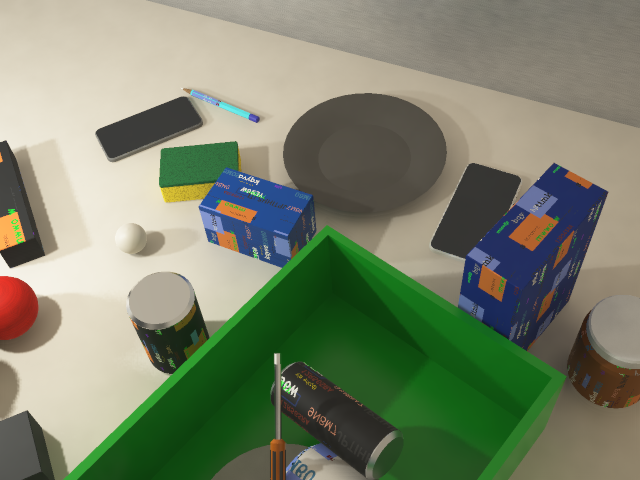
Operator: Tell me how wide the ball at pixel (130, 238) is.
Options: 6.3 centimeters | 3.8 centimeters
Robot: 3.8 centimeters
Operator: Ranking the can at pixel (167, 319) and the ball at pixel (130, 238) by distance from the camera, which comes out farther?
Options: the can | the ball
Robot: the ball
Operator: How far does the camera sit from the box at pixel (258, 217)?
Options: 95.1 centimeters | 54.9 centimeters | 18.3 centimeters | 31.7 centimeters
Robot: 95.1 centimeters
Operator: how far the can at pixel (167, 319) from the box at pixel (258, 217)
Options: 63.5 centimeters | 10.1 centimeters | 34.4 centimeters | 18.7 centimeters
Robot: 18.7 centimeters
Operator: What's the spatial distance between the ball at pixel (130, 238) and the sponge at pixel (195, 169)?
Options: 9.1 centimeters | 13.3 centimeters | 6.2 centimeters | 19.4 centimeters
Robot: 13.3 centimeters
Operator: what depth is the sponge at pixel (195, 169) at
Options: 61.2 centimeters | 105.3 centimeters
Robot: 105.3 centimeters
